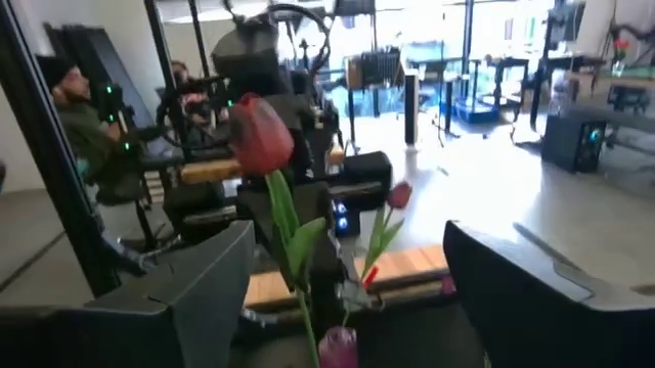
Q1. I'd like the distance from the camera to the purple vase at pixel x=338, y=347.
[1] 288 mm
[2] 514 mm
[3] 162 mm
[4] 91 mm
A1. [2]

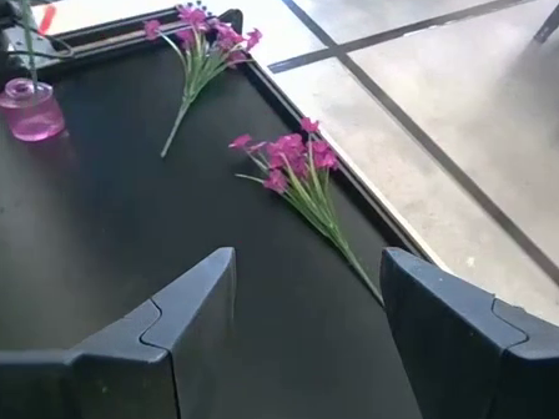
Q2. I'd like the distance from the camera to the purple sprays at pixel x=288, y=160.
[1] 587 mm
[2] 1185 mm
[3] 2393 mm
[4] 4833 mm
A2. [1]

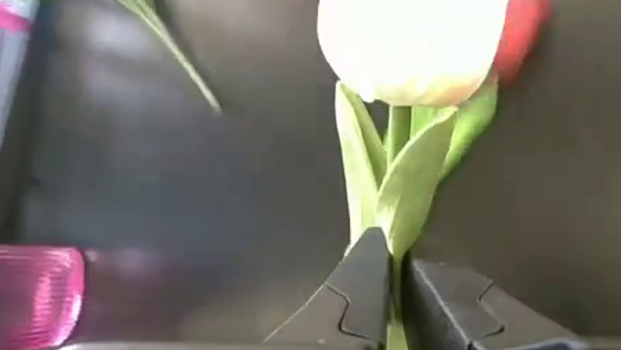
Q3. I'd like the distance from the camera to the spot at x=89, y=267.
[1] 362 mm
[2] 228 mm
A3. [1]

